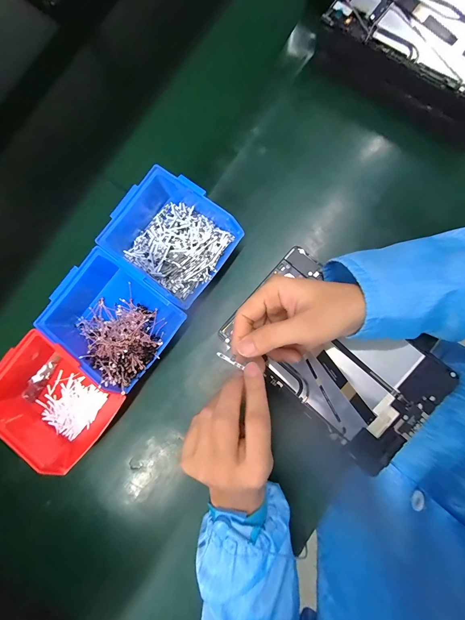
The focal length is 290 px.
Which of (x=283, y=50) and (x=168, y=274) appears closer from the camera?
(x=168, y=274)

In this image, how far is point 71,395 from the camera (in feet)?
1.253

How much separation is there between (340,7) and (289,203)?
0.788ft

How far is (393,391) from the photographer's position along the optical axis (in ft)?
1.097

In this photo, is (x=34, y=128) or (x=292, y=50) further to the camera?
(x=34, y=128)

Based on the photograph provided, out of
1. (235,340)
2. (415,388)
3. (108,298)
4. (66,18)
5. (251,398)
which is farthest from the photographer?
(66,18)

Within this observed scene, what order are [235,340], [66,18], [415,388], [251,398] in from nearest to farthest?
[251,398] < [235,340] < [415,388] < [66,18]

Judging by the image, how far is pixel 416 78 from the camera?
1.131 feet

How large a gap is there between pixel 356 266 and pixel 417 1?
350 mm

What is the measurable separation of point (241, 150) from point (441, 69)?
24.8 centimetres

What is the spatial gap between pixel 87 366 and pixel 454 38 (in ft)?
1.886

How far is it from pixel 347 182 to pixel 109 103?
0.473 m

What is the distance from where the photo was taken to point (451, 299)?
0.276 metres

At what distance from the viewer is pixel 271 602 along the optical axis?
0.282 metres

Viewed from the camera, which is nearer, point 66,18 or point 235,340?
point 235,340

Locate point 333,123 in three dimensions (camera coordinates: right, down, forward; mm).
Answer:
(138, -254, 394)

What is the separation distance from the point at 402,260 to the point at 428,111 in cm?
21.9

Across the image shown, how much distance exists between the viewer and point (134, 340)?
348 mm

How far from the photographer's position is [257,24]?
0.423m

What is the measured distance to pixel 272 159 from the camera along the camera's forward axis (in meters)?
0.397

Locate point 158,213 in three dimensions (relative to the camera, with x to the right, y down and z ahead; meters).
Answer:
(-0.105, -0.136, 0.407)

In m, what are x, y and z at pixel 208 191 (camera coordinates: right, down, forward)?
(-0.034, -0.168, 0.410)

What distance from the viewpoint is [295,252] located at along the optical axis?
0.362 m
